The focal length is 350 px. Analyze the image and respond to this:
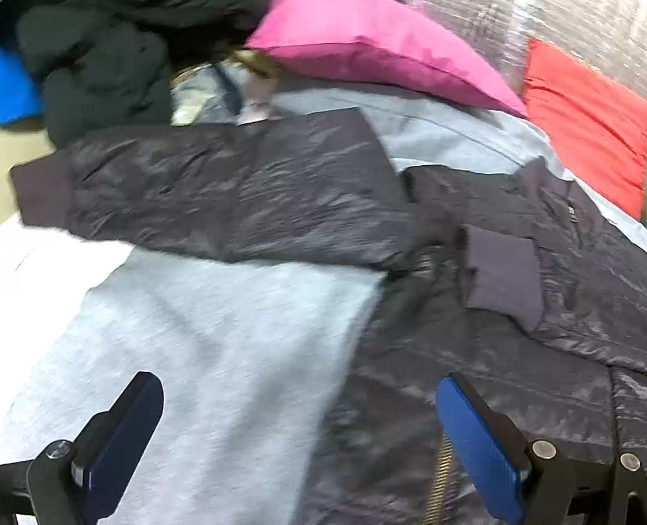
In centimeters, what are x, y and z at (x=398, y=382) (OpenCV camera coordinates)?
(4.7, 7.4, 20.5)

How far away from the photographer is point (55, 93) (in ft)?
0.865

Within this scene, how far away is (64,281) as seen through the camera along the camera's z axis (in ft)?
0.818

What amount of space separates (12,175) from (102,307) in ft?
0.704

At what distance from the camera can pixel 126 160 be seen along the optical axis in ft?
0.898

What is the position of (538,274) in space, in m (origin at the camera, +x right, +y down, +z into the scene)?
(0.217, 0.010, 0.307)

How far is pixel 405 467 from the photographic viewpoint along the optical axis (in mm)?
169

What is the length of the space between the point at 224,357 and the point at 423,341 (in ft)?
0.448

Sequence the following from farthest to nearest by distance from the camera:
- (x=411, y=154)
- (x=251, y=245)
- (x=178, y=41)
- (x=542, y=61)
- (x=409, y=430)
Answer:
(x=542, y=61)
(x=411, y=154)
(x=178, y=41)
(x=251, y=245)
(x=409, y=430)

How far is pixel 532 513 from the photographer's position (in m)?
0.045

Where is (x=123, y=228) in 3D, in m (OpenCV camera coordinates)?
(-0.180, -0.033, 0.281)

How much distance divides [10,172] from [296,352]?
364mm

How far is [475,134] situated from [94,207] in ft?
1.631

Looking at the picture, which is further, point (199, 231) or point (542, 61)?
point (542, 61)

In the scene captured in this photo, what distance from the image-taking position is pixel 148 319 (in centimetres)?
23.7

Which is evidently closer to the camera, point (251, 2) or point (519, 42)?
point (251, 2)

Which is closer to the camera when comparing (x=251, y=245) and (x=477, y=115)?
(x=251, y=245)

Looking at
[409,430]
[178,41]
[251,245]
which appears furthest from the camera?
[178,41]

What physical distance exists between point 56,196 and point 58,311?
0.130 metres

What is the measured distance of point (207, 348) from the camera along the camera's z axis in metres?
0.229

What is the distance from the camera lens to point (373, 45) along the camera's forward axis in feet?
1.255

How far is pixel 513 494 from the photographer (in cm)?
5.6

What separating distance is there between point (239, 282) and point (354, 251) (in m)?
0.095
